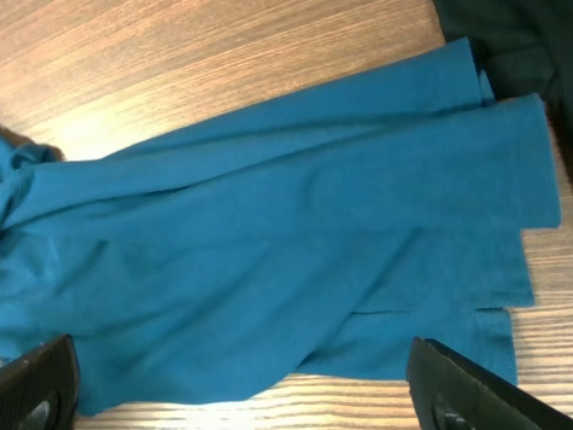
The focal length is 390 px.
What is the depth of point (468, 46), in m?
0.29
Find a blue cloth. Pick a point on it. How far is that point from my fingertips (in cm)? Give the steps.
Where the fingertips would meet: at (249, 355), depth ≈ 9.5 cm
Blue cloth: at (245, 254), depth ≈ 35.8 cm
Forward = object depth - fingertip depth = 35.8 - 9.5 = 26.3 cm
Right of the fingertips ≈ -0.5 cm
Down from the fingertips ≈ 0.4 cm
Total distance = √(forward² + right² + down²) = √(26.3² + (-0.5)² + 0.4²) = 26.3 cm
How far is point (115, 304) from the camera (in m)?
0.40
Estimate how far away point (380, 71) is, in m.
0.31
